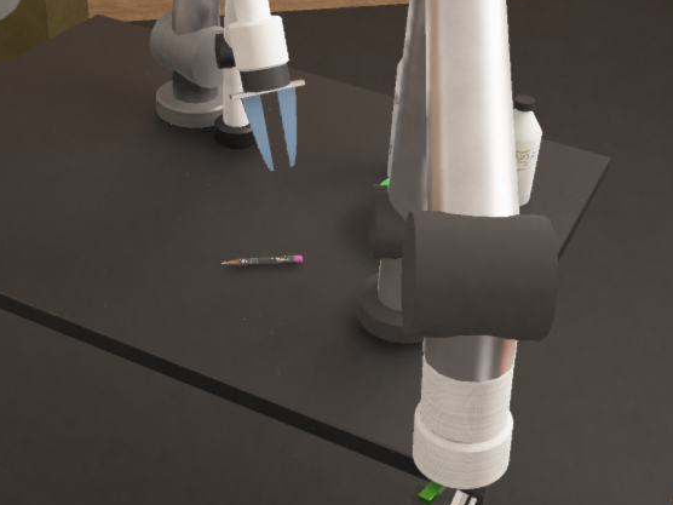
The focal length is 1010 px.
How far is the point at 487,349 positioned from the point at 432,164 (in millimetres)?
146

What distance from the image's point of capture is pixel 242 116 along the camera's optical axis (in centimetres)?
163.5

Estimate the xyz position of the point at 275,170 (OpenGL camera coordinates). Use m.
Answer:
(-0.097, 0.131, -1.607)

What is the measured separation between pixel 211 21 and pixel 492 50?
3.007ft

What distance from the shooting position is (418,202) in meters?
1.177

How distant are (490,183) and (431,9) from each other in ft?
0.627

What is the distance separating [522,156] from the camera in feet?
4.943

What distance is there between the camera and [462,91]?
77.3 centimetres

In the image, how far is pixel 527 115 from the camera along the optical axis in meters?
1.488

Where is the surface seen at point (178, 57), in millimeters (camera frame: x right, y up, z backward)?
(-255, 314, -1637)

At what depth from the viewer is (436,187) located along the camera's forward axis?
746 millimetres

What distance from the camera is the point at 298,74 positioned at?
188.7cm

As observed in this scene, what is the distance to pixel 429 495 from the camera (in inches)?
30.92

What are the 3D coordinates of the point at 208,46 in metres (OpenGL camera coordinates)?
(-0.205, 0.330, -1.627)

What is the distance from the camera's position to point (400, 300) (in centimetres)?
127.4
